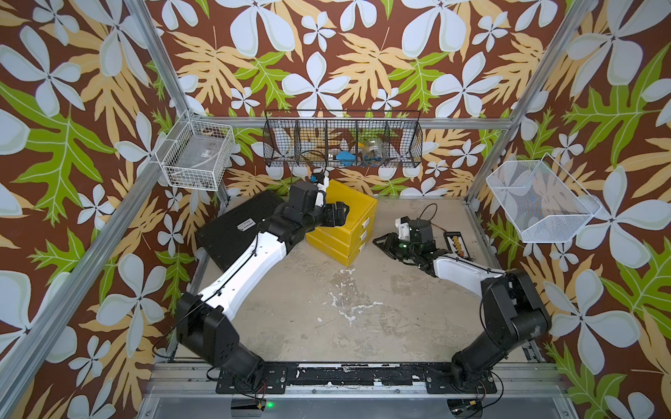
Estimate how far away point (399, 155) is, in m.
1.108
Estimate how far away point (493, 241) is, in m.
1.106
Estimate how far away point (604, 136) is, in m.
0.639
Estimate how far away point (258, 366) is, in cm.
65.8
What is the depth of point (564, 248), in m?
0.751
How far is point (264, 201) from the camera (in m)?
1.128
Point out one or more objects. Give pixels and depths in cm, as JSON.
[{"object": "aluminium frame post", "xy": [552, 59], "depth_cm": 78.1}, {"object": "black wire basket", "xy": [304, 138], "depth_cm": 99.2}, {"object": "blue object in basket", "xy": [346, 159], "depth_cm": 95.7}, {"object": "white wire basket", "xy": [195, 155], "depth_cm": 87.1}, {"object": "white mesh basket", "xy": [545, 204], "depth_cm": 81.9}, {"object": "clear jar in basket", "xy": [374, 152], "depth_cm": 99.5}]
